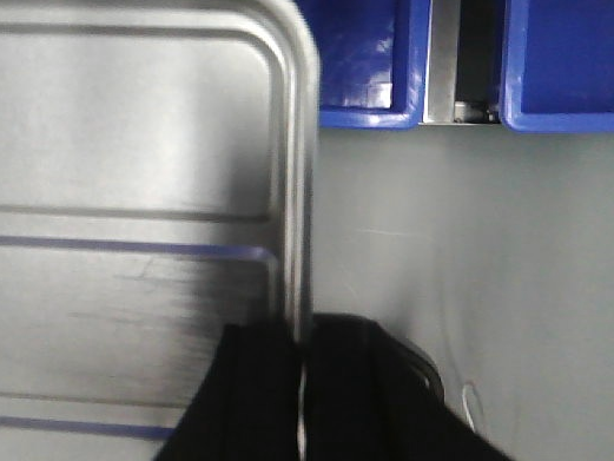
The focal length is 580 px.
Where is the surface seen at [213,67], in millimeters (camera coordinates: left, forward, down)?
(20, 123, -35)

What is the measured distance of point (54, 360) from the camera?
0.139m

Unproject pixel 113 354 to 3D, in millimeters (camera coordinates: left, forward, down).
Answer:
(45, 137, 29)

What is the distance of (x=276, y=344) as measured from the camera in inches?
4.26

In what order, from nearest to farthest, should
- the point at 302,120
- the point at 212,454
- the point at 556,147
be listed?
the point at 212,454, the point at 302,120, the point at 556,147

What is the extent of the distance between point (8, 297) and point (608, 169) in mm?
902

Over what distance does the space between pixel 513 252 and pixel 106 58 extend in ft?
2.853

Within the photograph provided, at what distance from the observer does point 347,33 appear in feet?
2.567

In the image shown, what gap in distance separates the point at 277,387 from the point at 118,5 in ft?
0.277

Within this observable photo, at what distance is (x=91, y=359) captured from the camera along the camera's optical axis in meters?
0.137

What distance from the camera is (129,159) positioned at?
0.418 ft

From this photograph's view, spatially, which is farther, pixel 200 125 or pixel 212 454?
pixel 200 125

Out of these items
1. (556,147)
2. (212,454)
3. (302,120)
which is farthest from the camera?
(556,147)

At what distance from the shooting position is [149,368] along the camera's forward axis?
0.137 m

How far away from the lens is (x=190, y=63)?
12.3cm

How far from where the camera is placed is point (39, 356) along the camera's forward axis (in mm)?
139

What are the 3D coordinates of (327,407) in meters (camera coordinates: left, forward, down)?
(-0.003, 0.093, 0.028)

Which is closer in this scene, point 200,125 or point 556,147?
point 200,125

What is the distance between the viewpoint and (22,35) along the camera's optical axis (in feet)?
0.410

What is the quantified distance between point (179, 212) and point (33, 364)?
0.053 metres

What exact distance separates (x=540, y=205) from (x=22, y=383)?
869mm

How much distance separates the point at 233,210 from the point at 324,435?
0.186ft

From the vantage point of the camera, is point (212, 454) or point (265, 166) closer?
point (212, 454)
